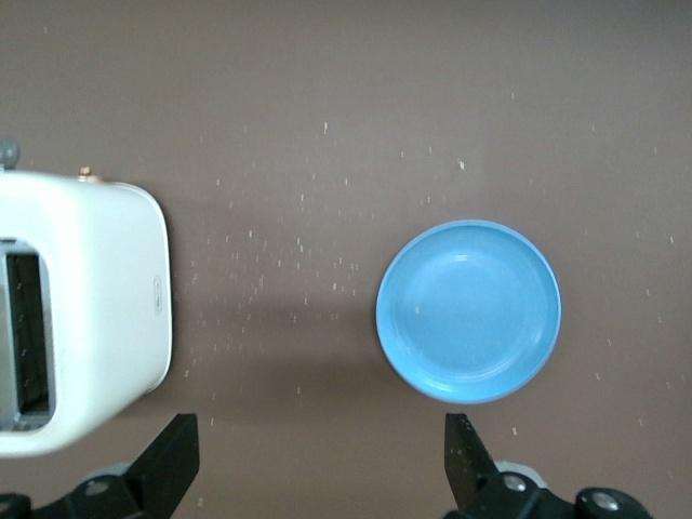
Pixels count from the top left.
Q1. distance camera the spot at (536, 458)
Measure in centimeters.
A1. 49.0

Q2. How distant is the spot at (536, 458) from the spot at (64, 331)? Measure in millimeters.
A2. 503

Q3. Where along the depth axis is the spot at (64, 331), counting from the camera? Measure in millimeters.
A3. 312

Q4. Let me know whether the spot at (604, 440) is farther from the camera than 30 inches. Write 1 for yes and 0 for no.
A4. 0

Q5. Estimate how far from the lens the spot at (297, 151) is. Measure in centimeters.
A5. 46.0

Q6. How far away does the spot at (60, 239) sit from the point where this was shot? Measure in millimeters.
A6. 307

